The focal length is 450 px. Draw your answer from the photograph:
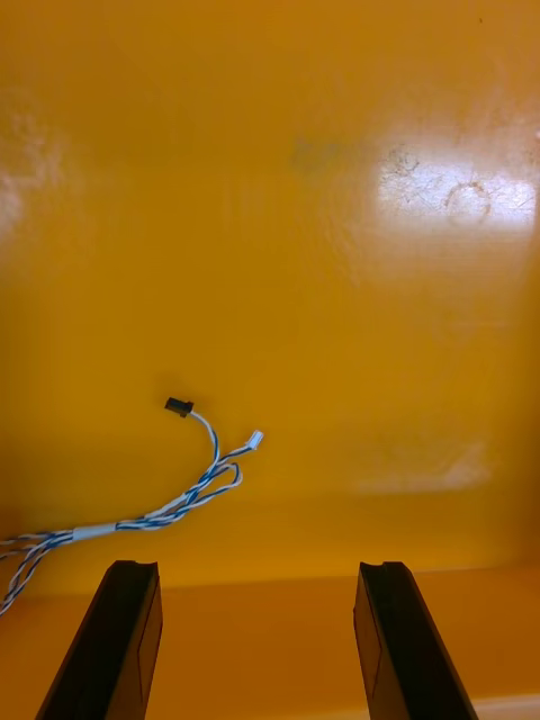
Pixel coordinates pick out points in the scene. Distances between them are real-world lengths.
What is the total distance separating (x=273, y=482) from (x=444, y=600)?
0.107 meters

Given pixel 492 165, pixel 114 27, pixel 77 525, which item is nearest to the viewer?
pixel 114 27

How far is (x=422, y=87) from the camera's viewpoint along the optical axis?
17.5 cm

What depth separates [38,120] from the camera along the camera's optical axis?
165mm

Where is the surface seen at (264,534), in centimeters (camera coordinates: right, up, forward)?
(0.2, -8.7, 22.0)

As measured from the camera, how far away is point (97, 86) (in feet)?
0.538

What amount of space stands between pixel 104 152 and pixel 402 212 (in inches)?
4.83

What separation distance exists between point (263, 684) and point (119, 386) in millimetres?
137

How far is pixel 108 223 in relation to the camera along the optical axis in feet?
0.578

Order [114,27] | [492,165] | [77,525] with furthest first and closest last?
[77,525]
[492,165]
[114,27]

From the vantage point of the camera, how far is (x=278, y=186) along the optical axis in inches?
7.06

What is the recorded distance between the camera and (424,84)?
175 mm

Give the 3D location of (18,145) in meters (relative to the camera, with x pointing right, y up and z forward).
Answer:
(-0.092, 0.081, 0.166)

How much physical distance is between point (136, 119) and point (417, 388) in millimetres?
166

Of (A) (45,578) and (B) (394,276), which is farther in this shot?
(A) (45,578)

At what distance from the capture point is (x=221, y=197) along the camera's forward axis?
17.8 cm

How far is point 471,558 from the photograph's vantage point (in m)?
0.238

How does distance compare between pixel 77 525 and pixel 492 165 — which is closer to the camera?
pixel 492 165

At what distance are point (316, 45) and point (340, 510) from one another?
0.203 metres

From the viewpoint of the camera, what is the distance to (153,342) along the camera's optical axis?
0.190 m

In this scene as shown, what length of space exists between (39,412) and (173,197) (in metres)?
0.109

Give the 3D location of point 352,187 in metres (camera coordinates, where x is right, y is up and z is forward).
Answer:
(0.038, 0.071, 0.182)

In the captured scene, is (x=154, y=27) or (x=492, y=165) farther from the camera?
(x=492, y=165)
